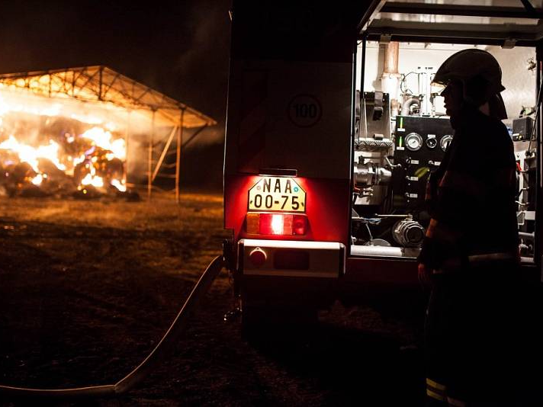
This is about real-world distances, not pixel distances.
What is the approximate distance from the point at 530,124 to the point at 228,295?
4.08 m

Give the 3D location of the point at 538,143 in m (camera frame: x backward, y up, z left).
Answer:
(-3.93, 0.44, -1.97)

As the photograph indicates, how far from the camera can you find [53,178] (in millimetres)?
20787

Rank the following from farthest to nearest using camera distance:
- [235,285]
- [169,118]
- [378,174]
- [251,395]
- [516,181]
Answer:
[169,118]
[378,174]
[235,285]
[251,395]
[516,181]

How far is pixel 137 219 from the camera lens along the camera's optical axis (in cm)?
1547

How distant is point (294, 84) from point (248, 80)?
34 cm

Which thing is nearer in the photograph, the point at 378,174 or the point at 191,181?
the point at 378,174

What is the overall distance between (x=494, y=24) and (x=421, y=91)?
77.2 inches

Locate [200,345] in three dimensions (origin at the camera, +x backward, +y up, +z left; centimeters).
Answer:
(-467, -126, 63)

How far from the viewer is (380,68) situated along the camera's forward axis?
20.3 feet

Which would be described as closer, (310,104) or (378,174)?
(310,104)

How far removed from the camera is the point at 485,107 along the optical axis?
2844 mm

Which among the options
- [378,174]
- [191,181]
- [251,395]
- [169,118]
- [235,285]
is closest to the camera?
[251,395]

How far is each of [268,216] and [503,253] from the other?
1.67 meters

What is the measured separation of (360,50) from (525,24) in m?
1.95

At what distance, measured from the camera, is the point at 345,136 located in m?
3.77

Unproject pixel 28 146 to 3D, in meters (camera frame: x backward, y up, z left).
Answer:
(-20.73, 2.26, 9.67)

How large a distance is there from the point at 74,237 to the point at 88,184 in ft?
35.3

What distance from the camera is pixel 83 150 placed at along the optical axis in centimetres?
2209

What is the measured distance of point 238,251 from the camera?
366 centimetres

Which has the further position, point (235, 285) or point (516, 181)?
point (235, 285)

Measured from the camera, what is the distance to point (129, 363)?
4.14 meters

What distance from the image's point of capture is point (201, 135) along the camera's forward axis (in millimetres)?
29292
